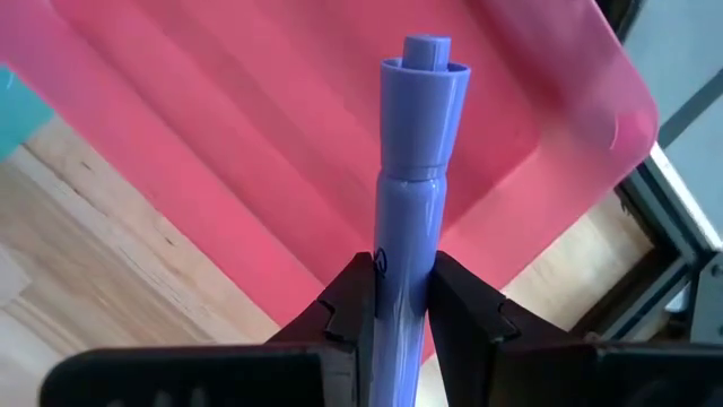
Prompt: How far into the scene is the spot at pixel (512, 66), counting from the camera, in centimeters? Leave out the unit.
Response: 21.0

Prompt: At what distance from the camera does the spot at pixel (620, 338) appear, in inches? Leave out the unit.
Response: 9.2

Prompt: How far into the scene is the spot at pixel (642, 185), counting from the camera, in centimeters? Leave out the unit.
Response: 22.7

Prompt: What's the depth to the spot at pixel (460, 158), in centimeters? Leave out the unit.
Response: 21.9

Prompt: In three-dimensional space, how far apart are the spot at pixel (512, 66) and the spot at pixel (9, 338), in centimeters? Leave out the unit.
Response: 30.9

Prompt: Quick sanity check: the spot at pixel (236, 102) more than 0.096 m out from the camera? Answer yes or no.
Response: Yes

